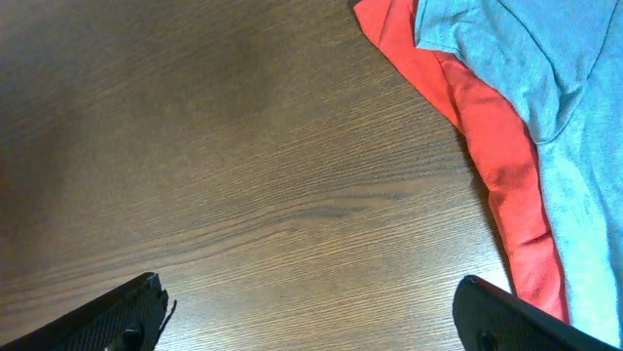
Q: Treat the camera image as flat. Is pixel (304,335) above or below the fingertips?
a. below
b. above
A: a. below
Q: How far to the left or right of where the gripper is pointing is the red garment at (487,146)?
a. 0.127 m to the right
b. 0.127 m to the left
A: a. 0.127 m to the right
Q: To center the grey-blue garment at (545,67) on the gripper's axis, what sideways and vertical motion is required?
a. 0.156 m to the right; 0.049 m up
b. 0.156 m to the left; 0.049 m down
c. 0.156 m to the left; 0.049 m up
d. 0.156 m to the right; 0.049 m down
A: a. 0.156 m to the right; 0.049 m up
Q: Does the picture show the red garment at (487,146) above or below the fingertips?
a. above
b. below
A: a. above
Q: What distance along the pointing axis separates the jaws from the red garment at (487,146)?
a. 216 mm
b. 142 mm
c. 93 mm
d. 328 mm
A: b. 142 mm
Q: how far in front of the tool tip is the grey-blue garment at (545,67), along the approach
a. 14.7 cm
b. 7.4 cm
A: a. 14.7 cm
